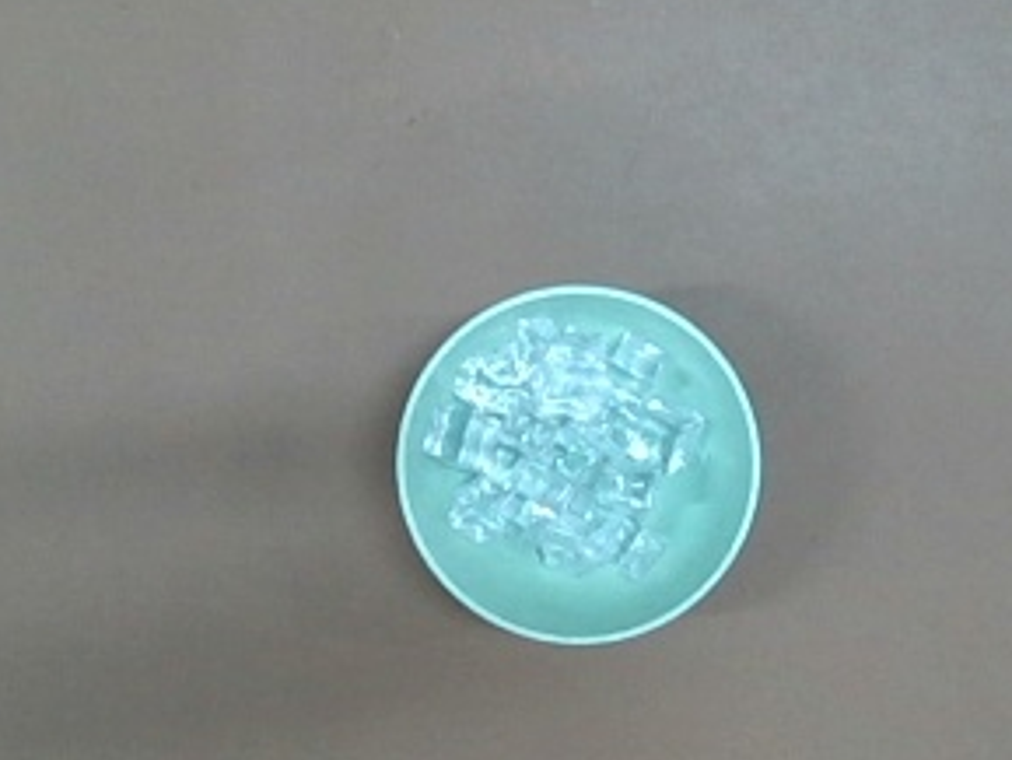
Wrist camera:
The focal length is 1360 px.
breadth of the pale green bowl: 0.137 meters.
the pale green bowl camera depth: 0.533 meters.
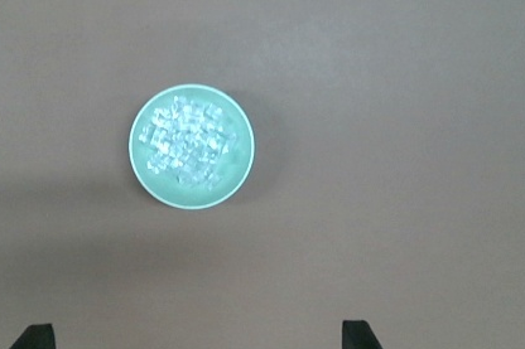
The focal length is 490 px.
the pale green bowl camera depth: 0.553 meters.
